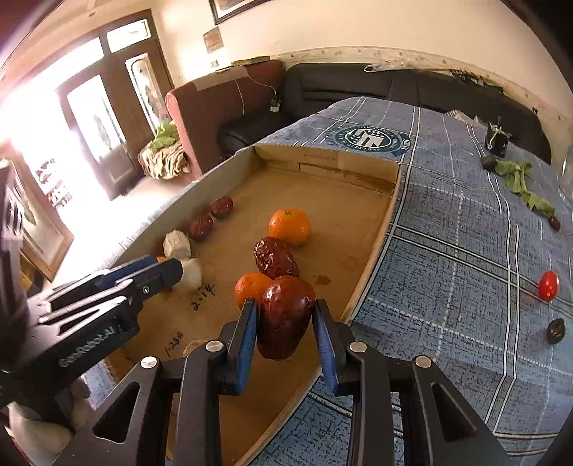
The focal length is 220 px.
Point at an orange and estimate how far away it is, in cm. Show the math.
Location: (251, 289)
Opposite edges: (234, 294), (270, 278)
Span in the image = √((270 − 234)² + (294 − 278)²) = 39 px
Physical span ≈ 2.8 cm
Depth = focal length × physical span ÷ span in the image = 220 × 2.8 ÷ 39 = 15.8 cm
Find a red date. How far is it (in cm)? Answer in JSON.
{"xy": [285, 315], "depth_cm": 10.6}
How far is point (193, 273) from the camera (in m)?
0.17
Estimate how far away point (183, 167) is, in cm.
153.2
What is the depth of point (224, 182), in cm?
27.0
